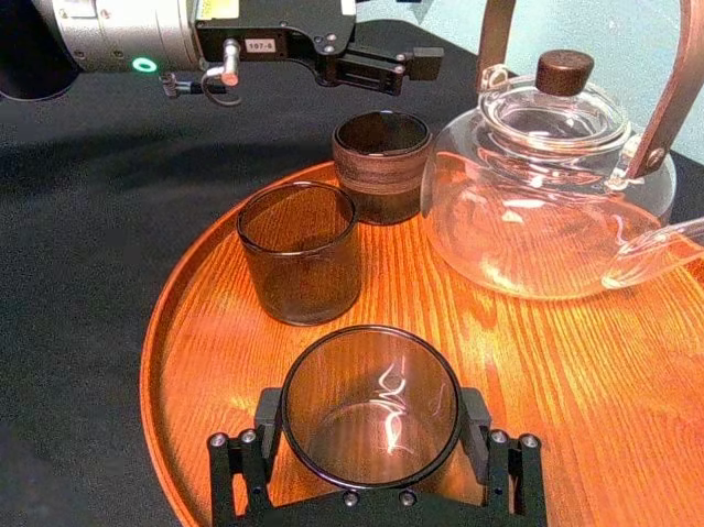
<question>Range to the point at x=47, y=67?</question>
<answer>Somewhere near 27.8 centimetres.</answer>
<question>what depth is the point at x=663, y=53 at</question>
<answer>The point at x=663, y=53 sits about 37.4 centimetres away.</answer>
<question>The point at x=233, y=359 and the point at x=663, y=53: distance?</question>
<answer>Somewhere around 43.2 centimetres.</answer>
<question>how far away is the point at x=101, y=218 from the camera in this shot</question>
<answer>Around 35.9 centimetres.</answer>
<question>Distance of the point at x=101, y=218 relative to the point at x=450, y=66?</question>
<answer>Best guess: 44.9 centimetres.</answer>
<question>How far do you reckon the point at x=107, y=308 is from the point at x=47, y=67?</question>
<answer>It comes to 15.9 centimetres.</answer>
